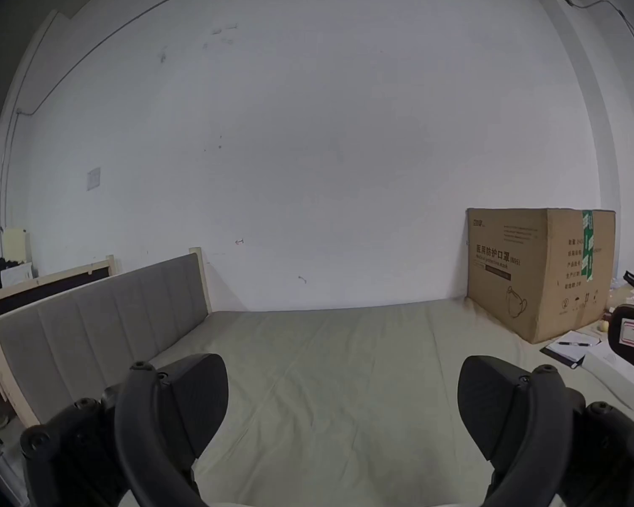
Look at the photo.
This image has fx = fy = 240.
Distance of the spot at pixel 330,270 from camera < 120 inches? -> yep
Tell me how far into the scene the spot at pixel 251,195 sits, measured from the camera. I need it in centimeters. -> It's about 124.1 centimeters away.
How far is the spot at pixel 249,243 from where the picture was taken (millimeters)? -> Estimated at 1280 millimeters.
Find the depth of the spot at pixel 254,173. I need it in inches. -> Roughly 48.1 inches.
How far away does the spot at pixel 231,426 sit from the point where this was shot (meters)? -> About 0.480 meters.
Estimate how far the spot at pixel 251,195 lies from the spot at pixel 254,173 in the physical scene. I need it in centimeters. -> It's about 11.9 centimeters.
